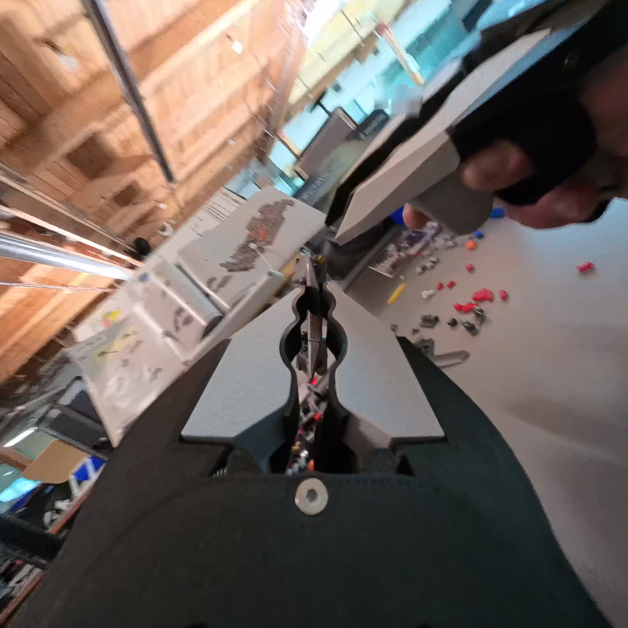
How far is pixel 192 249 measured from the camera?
50.5 cm

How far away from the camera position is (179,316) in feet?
1.444

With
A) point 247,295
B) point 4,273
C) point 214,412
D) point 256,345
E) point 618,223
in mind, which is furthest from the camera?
point 4,273

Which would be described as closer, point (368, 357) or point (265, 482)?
point (265, 482)

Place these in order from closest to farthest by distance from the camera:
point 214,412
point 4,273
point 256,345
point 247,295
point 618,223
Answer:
point 214,412 < point 256,345 < point 618,223 < point 247,295 < point 4,273

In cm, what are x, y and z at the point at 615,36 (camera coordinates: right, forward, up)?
(9.1, 8.0, 8.4)

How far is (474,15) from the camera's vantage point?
4.190 meters

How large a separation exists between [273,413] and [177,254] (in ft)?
1.725

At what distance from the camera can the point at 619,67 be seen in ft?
0.309

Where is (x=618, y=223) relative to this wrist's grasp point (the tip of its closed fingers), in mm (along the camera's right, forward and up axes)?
(273, 85, 65)

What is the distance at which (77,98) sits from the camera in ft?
8.977

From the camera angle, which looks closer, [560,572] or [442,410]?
[560,572]

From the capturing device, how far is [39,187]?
3.221 m

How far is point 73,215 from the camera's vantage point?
3330 mm

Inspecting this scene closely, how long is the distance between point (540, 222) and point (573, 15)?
0.094 m

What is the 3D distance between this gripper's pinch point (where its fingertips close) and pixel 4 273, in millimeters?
5386

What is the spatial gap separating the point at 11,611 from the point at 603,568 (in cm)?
274.8

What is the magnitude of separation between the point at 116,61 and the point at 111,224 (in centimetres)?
339.3

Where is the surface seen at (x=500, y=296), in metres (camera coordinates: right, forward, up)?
(0.192, 0.271, 0.018)

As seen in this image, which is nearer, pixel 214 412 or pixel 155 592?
pixel 155 592

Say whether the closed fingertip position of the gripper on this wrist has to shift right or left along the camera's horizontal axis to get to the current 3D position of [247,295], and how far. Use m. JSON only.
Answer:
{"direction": "left", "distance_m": 0.106}

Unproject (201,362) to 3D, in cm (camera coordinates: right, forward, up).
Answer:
(-3.6, 8.4, -1.5)

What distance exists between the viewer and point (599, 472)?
0.142 metres

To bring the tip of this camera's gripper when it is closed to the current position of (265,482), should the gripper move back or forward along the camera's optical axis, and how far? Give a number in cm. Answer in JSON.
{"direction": "back", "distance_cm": 10.0}

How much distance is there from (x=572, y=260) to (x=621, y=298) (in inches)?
2.64

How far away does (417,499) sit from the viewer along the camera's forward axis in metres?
0.049
